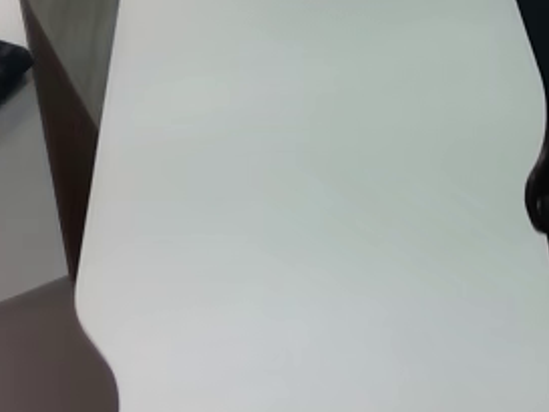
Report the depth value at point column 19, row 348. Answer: Approximately 83 centimetres.
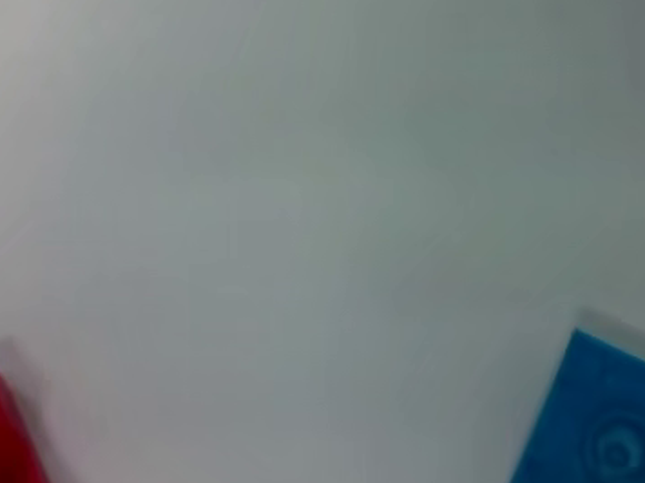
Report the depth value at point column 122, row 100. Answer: Approximately 23 centimetres.
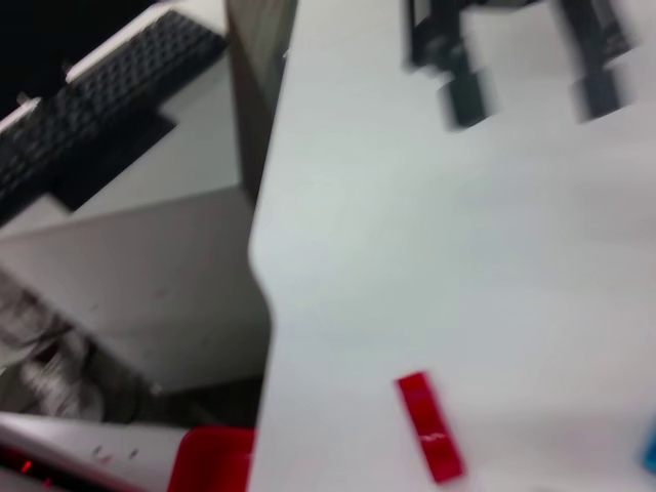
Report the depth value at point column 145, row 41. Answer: Approximately 82 centimetres.
